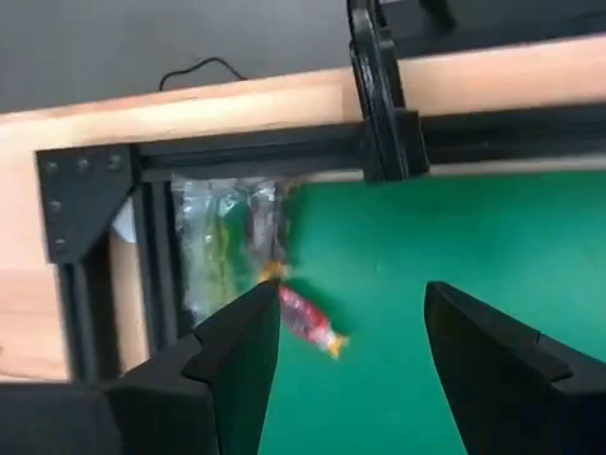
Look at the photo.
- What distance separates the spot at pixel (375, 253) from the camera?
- 18.3 centimeters, roughly.
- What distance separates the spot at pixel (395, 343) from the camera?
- 18.5 centimeters, roughly.
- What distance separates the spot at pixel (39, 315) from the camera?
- 24.0 centimeters, roughly.
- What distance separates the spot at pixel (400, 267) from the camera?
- 18.0 centimeters, roughly.
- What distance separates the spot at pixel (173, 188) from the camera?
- 19.9 centimeters, roughly.
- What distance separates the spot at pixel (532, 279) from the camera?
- 16.4 centimeters, roughly.
